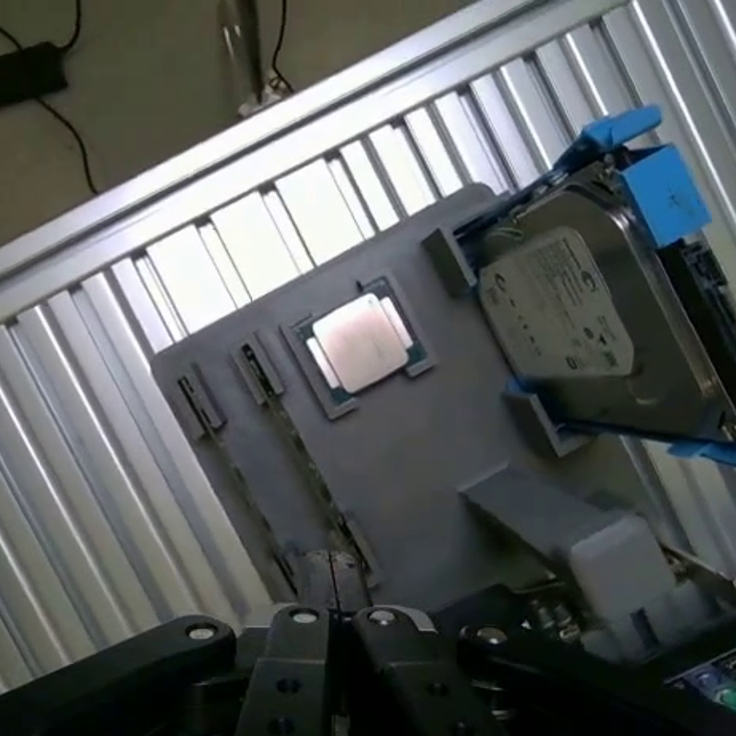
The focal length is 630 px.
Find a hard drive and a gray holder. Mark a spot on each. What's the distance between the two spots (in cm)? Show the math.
Hard drive: pixel (597, 320), depth ≈ 23.1 cm
Gray holder: pixel (406, 478), depth ≈ 34.0 cm
Difference in the image plane ≈ 8.8 cm
Depth difference = 34.0 - 23.1 = 10.9 cm
Straight-line distance = √(difference in the image plane² + depth difference²) = √(8.8² + 10.9²) = 14.0 cm
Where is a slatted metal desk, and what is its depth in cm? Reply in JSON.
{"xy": [8, 478], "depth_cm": 35.1}
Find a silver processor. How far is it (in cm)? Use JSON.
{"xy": [364, 342], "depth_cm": 32.3}
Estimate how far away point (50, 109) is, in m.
1.164
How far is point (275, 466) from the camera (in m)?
0.340
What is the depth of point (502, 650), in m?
0.099
